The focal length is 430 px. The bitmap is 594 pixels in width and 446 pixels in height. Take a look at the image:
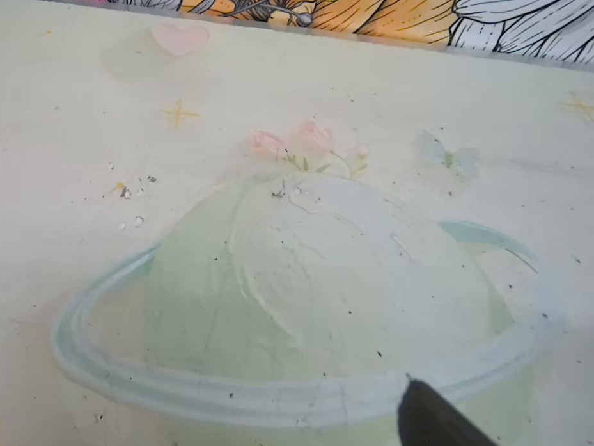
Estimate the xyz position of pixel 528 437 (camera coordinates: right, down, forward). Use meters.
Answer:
(0.098, 0.087, 0.238)

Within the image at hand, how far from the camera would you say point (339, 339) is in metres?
0.238

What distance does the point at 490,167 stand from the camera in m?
0.341

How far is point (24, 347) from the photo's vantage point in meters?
0.189

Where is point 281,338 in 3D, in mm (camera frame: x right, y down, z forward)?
(-11, 53, 230)

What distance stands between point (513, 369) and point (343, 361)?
3.35 inches

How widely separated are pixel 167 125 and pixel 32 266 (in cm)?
12.9

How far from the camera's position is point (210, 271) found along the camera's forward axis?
238 millimetres

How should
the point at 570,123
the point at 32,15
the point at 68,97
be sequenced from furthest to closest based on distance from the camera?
the point at 570,123, the point at 32,15, the point at 68,97

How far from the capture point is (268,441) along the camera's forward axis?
0.663ft

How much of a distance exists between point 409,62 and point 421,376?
0.851 ft

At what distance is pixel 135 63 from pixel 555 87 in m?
0.355

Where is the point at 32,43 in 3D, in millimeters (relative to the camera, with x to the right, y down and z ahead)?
(-219, -139, 306)

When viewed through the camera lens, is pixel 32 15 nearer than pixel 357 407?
No

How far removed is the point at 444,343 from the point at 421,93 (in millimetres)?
200

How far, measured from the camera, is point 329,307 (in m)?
0.247

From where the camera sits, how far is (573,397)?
0.838 ft

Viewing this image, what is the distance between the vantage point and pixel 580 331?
279mm

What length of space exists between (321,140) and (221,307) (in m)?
0.144

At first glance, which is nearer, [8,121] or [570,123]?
[8,121]

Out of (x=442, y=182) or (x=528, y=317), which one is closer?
(x=528, y=317)

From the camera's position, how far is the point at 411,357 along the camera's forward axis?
24.4 centimetres

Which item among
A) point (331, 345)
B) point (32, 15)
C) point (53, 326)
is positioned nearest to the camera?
point (53, 326)
